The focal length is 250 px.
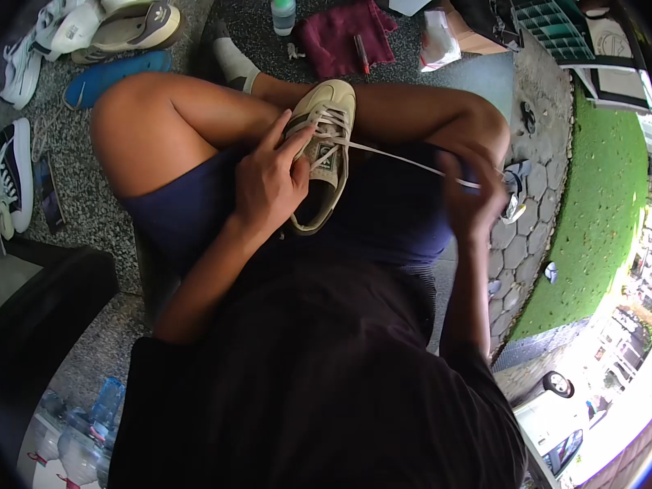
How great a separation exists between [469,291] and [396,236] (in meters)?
0.162

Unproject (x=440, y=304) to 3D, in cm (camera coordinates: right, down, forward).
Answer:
(21.7, 11.3, 43.0)

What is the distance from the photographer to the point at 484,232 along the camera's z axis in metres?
0.292

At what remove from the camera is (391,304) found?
12.85 inches

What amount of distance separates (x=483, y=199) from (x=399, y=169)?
21.1 cm

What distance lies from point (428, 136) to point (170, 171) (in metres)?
0.384

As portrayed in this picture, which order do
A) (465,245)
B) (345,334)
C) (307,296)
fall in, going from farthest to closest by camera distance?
(465,245) → (307,296) → (345,334)

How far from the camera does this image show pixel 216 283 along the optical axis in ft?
0.988

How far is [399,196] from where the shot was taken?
0.438 metres

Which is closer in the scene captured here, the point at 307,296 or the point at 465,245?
the point at 307,296

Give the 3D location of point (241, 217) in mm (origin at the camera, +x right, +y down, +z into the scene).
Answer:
(-104, -34, 294)

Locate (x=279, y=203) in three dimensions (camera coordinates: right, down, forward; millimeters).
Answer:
(-56, -49, 293)

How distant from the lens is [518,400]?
7.768 ft

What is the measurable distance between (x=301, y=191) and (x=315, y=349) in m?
0.189

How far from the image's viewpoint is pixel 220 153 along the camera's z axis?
0.956ft

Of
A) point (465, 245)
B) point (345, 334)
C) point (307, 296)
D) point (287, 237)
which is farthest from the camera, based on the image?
point (287, 237)

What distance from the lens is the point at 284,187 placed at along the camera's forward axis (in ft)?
0.933

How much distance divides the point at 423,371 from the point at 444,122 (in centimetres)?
35.8

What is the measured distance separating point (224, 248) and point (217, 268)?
2.9 cm

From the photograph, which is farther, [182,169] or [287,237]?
[287,237]

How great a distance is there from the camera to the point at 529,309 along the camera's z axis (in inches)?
47.96

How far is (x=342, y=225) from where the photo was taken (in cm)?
41.3
